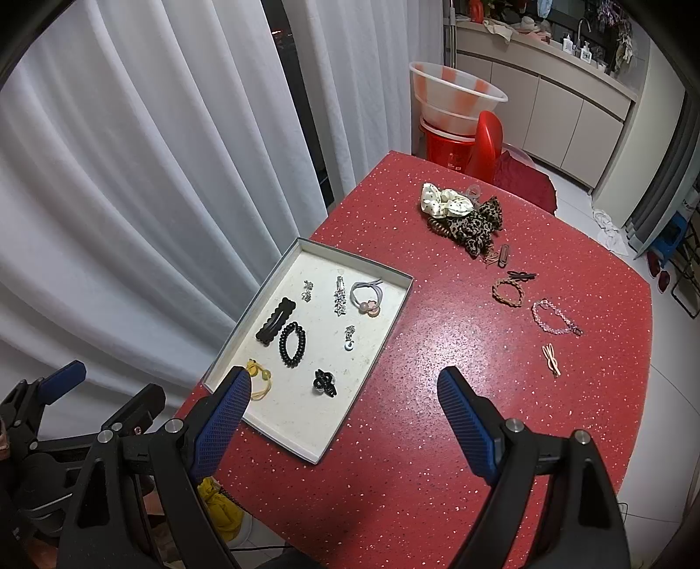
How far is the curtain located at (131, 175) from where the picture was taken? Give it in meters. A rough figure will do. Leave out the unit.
0.29
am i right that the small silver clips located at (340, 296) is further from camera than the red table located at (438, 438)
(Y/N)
Y
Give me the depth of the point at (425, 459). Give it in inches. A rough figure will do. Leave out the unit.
12
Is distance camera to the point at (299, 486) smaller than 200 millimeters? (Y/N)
N
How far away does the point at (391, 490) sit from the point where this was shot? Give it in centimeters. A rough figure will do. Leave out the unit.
28
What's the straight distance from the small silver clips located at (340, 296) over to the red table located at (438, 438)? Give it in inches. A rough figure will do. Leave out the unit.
10
